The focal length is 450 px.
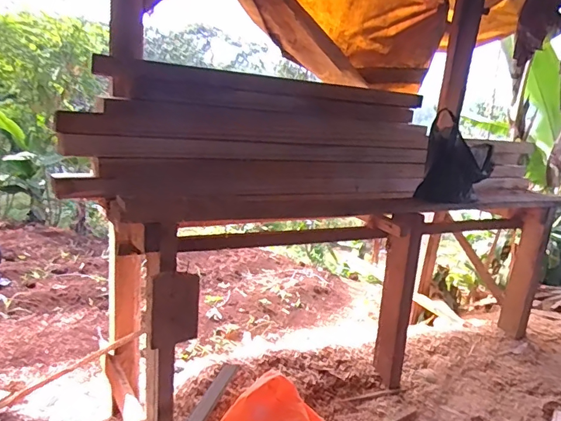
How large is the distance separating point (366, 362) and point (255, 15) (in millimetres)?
1487

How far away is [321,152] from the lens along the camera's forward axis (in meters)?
1.651

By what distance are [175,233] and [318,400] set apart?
797mm

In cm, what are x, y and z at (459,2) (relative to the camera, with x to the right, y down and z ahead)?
(95.1, -110.8, 236.4)

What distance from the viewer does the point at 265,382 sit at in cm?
134.0

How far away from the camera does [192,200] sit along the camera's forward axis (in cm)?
121.7

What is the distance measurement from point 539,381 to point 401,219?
2.919ft

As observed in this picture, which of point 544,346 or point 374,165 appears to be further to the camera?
point 544,346

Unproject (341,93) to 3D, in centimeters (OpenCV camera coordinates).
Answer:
(24.4, -46.5, 178.3)

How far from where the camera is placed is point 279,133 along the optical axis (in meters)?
1.550

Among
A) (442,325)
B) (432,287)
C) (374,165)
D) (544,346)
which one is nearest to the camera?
(374,165)

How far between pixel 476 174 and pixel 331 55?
88.5 cm

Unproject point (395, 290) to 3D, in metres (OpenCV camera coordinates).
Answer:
(0.418, 0.291, 1.606)

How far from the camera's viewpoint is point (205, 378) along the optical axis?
1433 mm

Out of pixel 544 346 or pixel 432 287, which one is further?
pixel 432 287

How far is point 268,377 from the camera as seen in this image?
1.379 meters

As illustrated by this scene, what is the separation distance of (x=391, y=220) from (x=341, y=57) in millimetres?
922

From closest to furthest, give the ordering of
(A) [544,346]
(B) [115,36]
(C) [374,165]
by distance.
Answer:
1. (B) [115,36]
2. (C) [374,165]
3. (A) [544,346]

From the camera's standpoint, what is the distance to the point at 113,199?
47.46 inches

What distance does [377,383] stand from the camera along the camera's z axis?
165.6cm

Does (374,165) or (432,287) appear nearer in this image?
(374,165)

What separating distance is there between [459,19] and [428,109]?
48.1 cm

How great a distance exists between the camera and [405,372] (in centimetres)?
176.5
